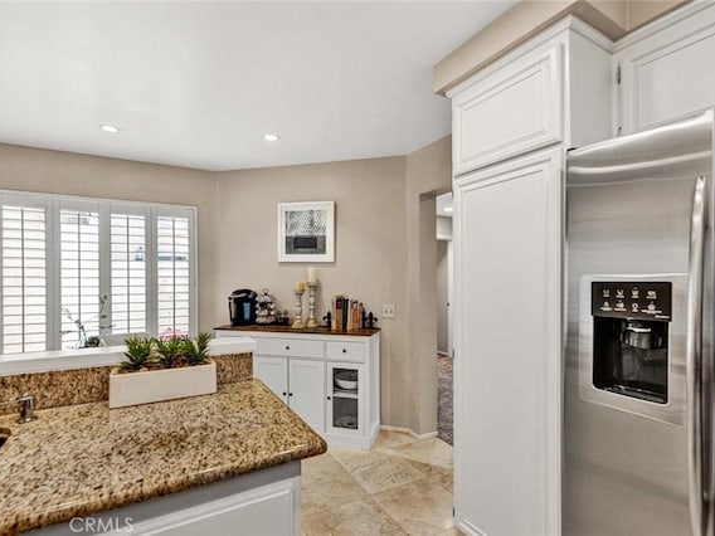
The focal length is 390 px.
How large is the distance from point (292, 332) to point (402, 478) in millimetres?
1435

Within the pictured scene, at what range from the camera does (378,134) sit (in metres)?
3.02

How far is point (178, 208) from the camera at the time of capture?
13.2ft

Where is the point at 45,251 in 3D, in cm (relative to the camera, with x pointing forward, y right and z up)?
(341, -266, 15)

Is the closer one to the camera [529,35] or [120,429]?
[120,429]

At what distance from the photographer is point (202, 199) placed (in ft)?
13.5

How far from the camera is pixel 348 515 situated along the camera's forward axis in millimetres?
2297

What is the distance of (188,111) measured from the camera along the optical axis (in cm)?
269

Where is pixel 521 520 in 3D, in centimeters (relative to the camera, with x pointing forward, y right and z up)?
(161, 70, -107)

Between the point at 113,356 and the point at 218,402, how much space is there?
0.47 metres

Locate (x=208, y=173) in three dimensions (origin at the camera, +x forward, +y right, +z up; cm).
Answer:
(417, -158, 101)

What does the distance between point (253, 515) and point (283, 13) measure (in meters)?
1.87

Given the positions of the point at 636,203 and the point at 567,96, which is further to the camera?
the point at 567,96

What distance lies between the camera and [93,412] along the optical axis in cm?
141

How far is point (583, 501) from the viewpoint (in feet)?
4.36

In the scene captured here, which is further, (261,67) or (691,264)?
(261,67)

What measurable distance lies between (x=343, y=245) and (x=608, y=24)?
2.63 metres

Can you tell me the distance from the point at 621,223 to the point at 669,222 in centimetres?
14

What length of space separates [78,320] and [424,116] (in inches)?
134

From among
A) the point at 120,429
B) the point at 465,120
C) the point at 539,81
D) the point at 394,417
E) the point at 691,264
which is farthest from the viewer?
the point at 394,417

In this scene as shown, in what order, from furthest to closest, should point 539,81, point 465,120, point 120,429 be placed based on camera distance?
point 465,120
point 539,81
point 120,429

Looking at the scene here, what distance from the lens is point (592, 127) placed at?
4.92 ft

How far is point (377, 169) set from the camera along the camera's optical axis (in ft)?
11.9
